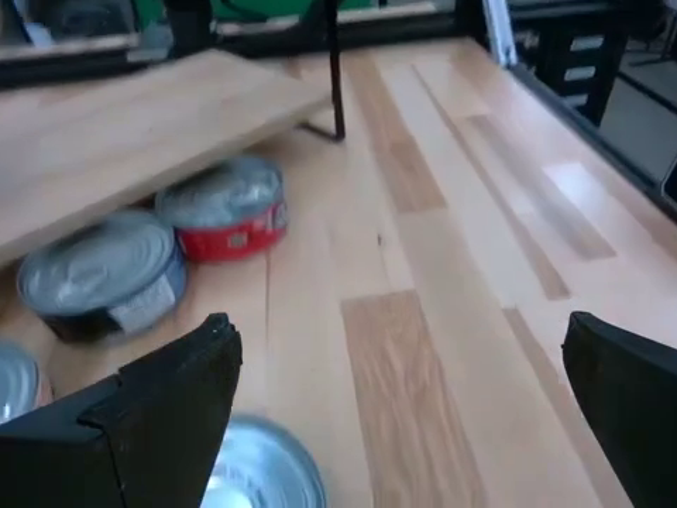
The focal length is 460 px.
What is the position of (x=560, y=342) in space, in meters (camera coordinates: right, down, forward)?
(0.118, 0.047, 0.235)

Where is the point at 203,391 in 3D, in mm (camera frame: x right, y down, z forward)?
(-25, 26, 86)

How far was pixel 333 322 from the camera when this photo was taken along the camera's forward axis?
261 millimetres

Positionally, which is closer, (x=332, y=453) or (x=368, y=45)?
(x=332, y=453)

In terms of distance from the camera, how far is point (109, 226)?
0.30 metres

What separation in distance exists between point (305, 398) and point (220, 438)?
13.7 centimetres

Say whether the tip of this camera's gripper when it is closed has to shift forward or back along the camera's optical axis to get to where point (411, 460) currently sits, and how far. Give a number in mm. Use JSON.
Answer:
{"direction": "forward", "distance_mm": 89}

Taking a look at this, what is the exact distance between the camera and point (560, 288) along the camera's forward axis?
26.4cm

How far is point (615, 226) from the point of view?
0.30 m

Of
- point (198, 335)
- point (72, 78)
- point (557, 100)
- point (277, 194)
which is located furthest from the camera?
point (72, 78)

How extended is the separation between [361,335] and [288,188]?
0.16 metres

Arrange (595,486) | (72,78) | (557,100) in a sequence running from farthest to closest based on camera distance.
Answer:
(72,78), (557,100), (595,486)

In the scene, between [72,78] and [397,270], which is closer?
[397,270]

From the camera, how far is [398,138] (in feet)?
1.36

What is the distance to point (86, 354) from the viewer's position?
0.26 m

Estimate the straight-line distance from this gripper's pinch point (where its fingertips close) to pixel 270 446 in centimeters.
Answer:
9.4

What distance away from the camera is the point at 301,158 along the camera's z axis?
0.40 m

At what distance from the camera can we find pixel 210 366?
8.9 cm

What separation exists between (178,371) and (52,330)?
227 mm

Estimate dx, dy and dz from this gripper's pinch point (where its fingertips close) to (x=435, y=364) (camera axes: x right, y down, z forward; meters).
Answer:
(0.035, 0.037, 0.125)

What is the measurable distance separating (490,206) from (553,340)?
0.12 meters

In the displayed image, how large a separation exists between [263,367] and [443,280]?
11.8cm

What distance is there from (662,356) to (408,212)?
0.857 ft

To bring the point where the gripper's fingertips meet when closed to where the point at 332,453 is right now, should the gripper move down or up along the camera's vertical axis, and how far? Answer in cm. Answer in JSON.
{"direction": "down", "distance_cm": 6.9}

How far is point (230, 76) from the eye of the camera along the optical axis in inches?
17.39

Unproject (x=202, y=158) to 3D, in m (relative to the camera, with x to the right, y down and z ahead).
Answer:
(-0.097, -0.068, 0.331)

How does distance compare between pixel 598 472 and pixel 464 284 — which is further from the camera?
pixel 464 284
